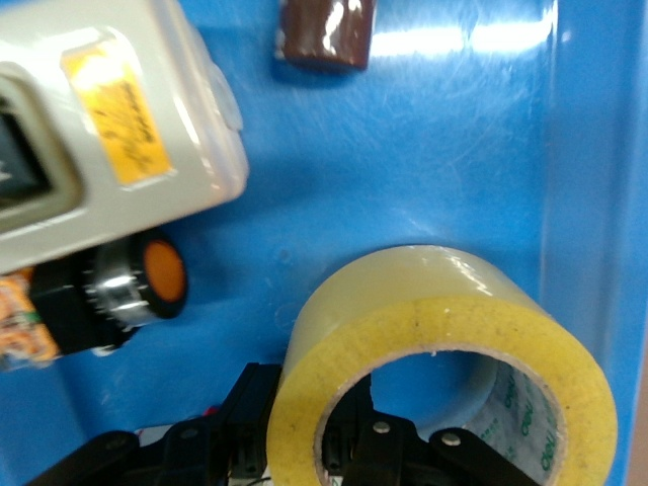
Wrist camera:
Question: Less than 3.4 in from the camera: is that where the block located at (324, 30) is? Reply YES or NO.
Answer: NO

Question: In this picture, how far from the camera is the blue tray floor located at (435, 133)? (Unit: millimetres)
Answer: Its depth is about 145 mm.

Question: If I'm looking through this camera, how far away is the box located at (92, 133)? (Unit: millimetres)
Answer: 94 mm from the camera.

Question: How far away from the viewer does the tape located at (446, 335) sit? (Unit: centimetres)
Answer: The depth is 10.4 cm.

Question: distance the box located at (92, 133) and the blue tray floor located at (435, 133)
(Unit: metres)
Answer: approx 0.110 m

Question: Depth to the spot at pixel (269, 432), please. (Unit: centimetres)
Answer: I'd estimate 11.3 cm.

